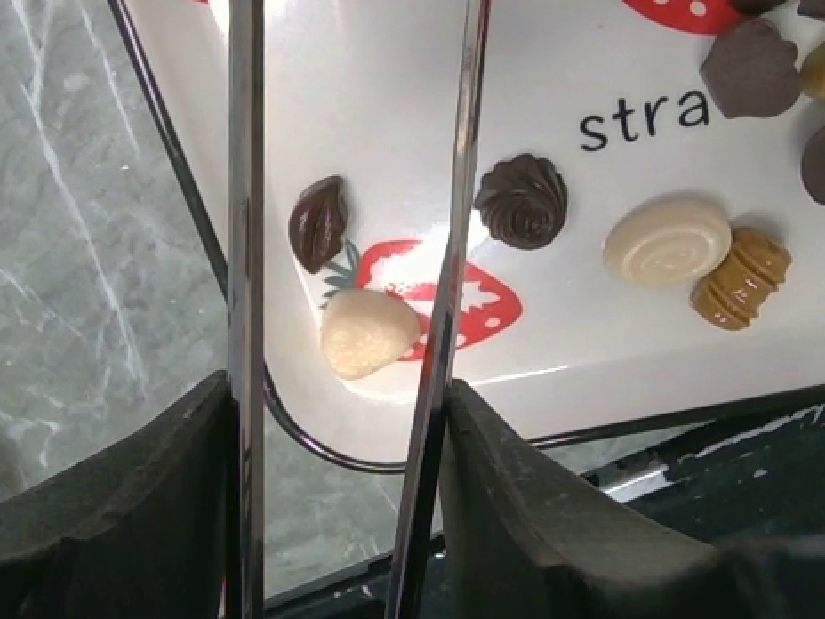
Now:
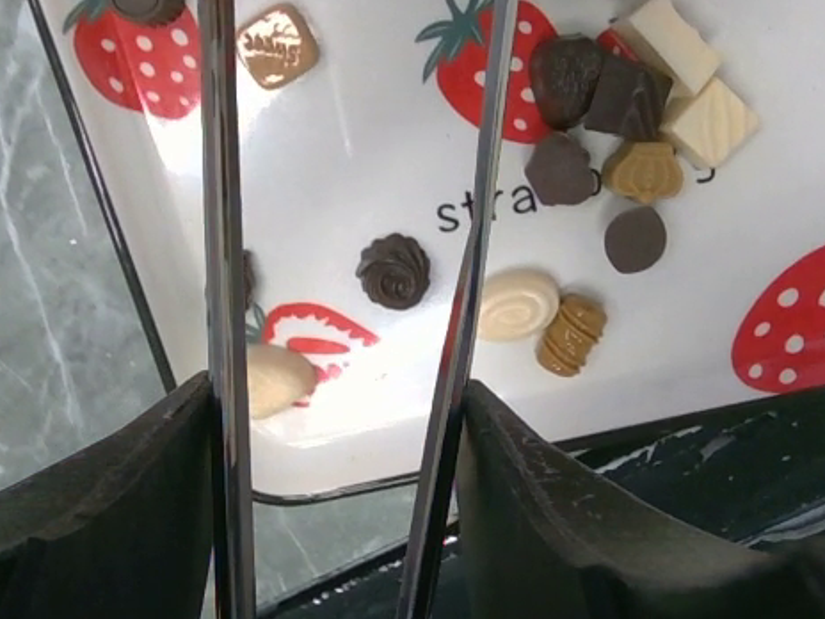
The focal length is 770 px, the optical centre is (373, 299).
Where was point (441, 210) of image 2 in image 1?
[586, 124]
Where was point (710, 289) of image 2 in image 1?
out of view
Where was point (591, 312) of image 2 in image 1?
[772, 251]
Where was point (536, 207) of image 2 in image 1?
[709, 118]
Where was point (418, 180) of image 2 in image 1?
[558, 85]
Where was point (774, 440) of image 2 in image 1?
out of view
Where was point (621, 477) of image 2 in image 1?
[775, 442]
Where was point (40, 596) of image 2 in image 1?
on the gripper
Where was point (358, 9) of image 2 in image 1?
out of view
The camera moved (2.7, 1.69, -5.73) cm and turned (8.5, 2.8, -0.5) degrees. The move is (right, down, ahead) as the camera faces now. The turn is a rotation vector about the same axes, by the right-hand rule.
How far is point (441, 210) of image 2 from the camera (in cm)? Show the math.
In image 1: (586, 124)
Lens distortion: small
With the camera's turn undone = (586, 124) rotated by (-8.5, -2.8, 0.5) degrees = (543, 244)
Shift in x = 543 - 441 = 102 px
Pixels from centre = 543 - 373 = 170 px
Depth = (focal length * move right - pixels from centre * move ahead) / shift = (770 * 2.7 - 170 * (-5.73)) / 102 = (2079 - (-974.1)) / 102 = 3053.1 / 102 = 29.9 cm
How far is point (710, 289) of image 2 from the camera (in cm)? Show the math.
In image 1: out of view, so can't triangulate
Depth by eye ≈ 30.5 cm
